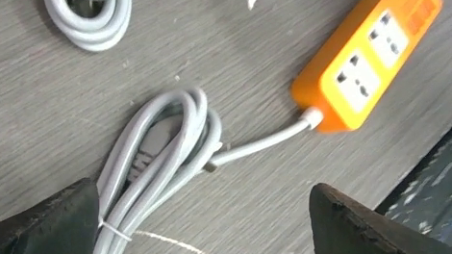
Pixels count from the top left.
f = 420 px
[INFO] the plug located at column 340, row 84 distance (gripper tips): 174 millimetres
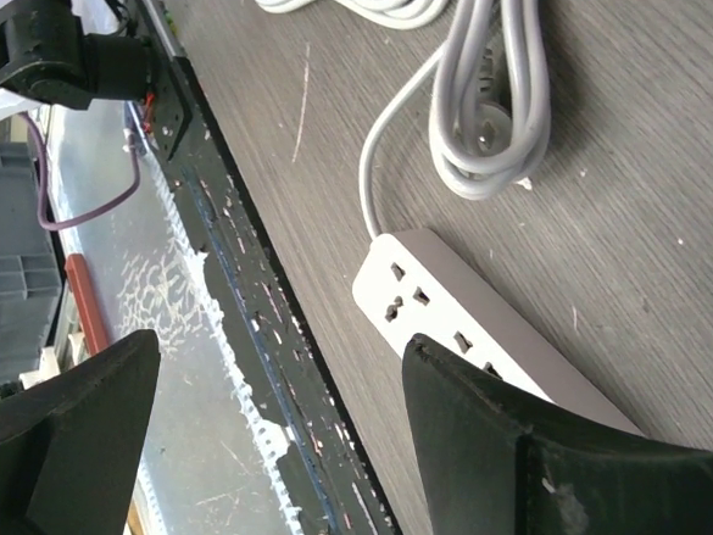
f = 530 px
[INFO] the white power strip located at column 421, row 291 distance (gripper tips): 133 millimetres
